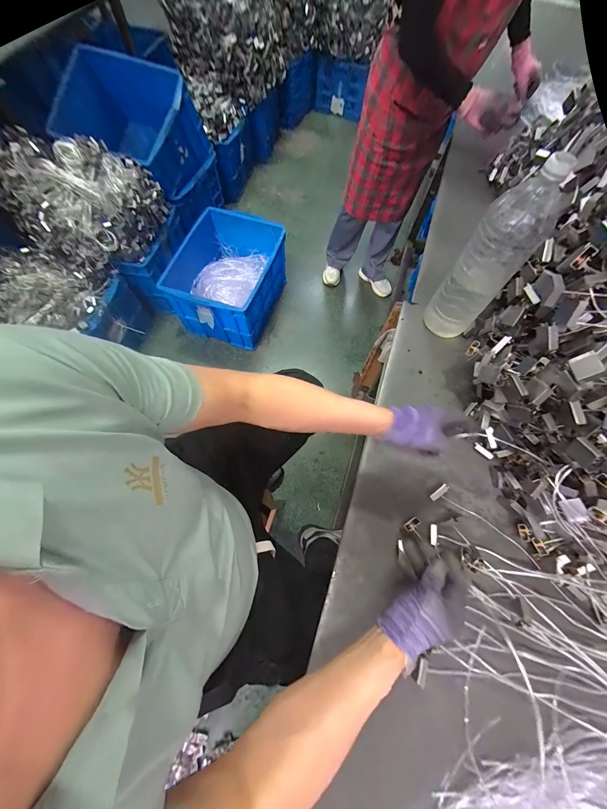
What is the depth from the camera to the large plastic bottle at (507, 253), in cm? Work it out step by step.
Edges: (575, 157), (427, 329)
Physical span parallel to the image plane ~ 40.6 cm
Apparent span = sqrt((575 - 427)**2 + (329 - 157)**2) = 227 px
Focal length ~ 280 px
Depth = focal length * physical span / apparent span = 280 * 40.6 / 227 = 50.1 cm
